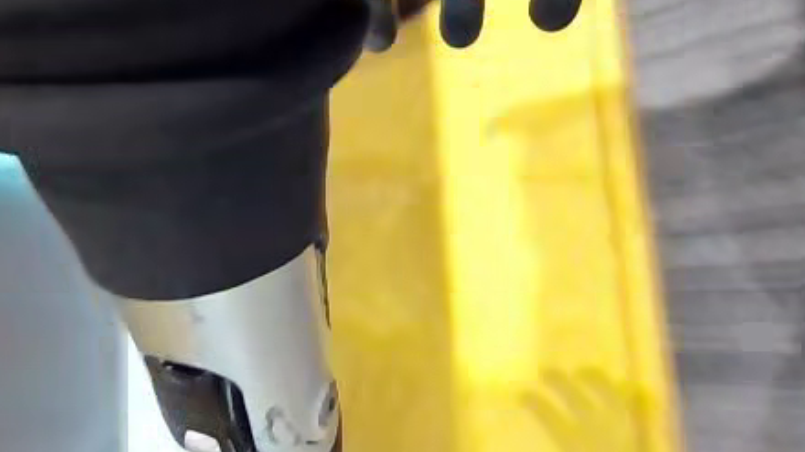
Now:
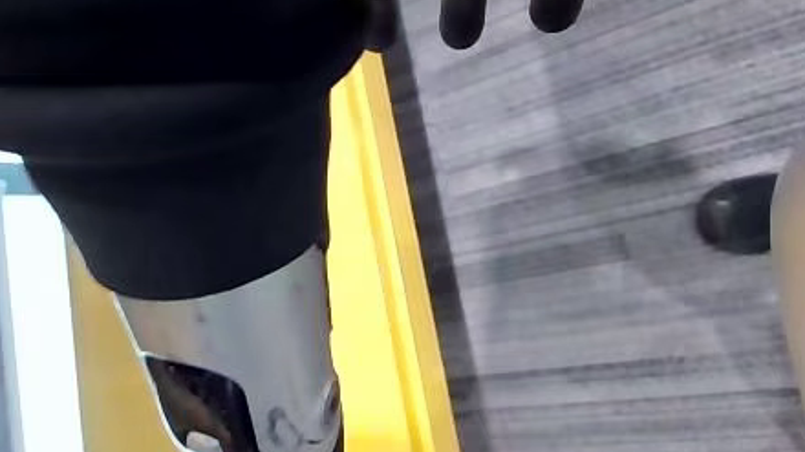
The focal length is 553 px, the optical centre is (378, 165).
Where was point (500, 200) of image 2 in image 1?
[797, 279]
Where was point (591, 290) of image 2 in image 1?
out of view
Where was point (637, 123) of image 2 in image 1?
out of view
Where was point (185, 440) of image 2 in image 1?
on the gripper
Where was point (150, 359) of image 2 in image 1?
on the gripper
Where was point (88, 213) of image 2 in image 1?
on the gripper
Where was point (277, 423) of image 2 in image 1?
on the gripper
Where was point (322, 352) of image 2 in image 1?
on the gripper
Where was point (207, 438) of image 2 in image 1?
on the gripper
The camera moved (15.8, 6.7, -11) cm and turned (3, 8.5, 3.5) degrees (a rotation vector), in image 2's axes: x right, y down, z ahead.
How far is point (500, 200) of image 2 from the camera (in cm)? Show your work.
Same point in image 1: (797, 279)
Lens distortion: small
Corrected for the turn = (797, 279) rotated by (-3, -8.5, -3.5) degrees = (690, 276)
Disparity in x = 690 - 500 = 190 px
Pixels from centre = 690 - 378 = 312 px
Depth = (focal length * move right - pixels from centre * move ahead) / disparity = (553 * 15.8 - 312 * (-11)) / 190 = (8737.4 - (-3432)) / 190 = 12169.4 / 190 = 64.0 cm
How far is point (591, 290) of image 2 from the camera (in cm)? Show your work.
Same point in image 1: out of view, so can't triangulate
Depth ~ 58.6 cm
